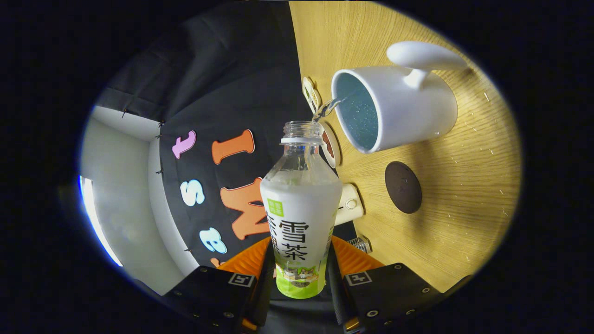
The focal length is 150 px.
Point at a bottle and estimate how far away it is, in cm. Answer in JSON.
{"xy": [302, 184], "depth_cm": 8.8}
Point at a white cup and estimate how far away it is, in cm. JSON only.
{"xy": [399, 112], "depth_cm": 6.5}
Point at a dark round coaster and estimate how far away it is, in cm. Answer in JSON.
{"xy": [403, 186], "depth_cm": 19.4}
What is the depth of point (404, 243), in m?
0.210
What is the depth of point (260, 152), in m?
0.776
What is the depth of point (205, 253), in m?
0.840
